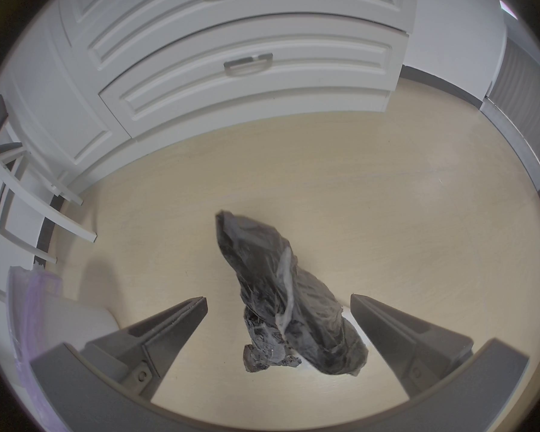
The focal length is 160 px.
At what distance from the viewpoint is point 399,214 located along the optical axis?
227 millimetres

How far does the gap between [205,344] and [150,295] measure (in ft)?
0.458

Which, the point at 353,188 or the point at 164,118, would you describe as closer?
the point at 353,188

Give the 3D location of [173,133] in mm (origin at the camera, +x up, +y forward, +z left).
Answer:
(252, 402, 297)

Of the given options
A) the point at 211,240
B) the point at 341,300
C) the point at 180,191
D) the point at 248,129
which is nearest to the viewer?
the point at 341,300

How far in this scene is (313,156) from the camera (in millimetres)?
314

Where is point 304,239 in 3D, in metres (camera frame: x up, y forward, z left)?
(-0.037, 0.235, -0.054)

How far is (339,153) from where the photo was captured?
1.017 feet

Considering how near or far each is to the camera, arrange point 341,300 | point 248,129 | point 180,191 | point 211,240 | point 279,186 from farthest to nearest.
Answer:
point 248,129
point 180,191
point 279,186
point 211,240
point 341,300

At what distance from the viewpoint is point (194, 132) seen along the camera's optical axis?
1.360ft

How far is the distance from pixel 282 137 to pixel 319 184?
0.537ft

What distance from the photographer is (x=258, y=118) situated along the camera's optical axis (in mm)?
409

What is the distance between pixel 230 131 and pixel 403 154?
45.5 centimetres

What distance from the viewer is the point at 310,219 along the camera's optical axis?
0.248 meters

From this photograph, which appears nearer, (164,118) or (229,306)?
(229,306)

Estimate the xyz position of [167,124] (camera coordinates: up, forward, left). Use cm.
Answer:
(26.7, 36.8, 30.0)

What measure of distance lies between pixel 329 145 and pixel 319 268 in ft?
0.891

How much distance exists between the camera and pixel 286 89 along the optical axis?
332 mm

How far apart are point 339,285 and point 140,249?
38.3 centimetres

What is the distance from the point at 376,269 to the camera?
195mm

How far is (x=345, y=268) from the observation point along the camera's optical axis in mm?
205

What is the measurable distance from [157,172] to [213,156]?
18.3 centimetres

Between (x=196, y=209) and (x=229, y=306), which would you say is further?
(x=196, y=209)
